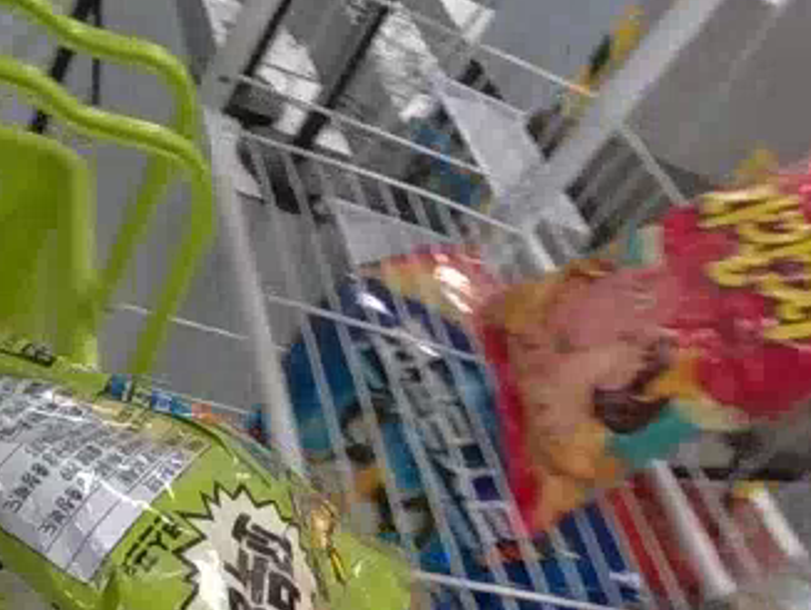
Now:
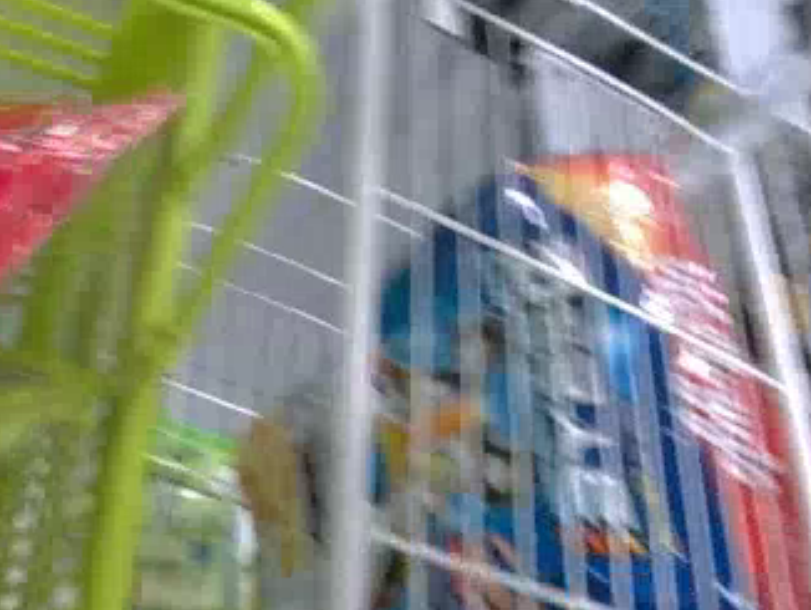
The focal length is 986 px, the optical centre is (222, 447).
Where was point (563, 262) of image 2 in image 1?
[417, 339]
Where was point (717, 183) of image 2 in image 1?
[519, 257]
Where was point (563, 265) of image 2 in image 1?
[418, 341]
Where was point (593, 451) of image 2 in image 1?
[482, 484]
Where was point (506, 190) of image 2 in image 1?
[357, 294]
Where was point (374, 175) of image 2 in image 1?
[259, 285]
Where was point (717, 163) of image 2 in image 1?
[515, 242]
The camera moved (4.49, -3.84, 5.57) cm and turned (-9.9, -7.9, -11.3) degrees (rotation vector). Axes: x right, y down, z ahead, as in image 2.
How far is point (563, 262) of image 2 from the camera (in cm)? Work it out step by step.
In image 1: (417, 339)
Lens distortion: small
Without the rotation = (417, 339) rotated by (9.9, 7.9, 11.3) degrees = (608, 212)
Shift in y = 212 - 262 = -50 px
Pixels from centre = 212 - 447 = -235 px
Depth = (focal length * move down - pixels from centre * move ahead) / shift = (986 * (-3.84) - (-235) * 5.57) / (-50) = (-3786.24 - (-1308.95)) / (-50) = -2477.29 / (-50) = 49.5 cm
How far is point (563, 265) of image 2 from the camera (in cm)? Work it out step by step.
In image 1: (418, 341)
Lens distortion: small
Without the rotation = (418, 341) rotated by (9.9, 7.9, 11.3) degrees = (609, 215)
Shift in y = 215 - 265 = -50 px
Pixels from centre = 215 - 447 = -232 px
Depth = (focal length * move down - pixels from centre * move ahead) / shift = (986 * (-3.84) - (-232) * 5.57) / (-50) = (-3786.24 - (-1292.24)) / (-50) = -2494 / (-50) = 49.9 cm
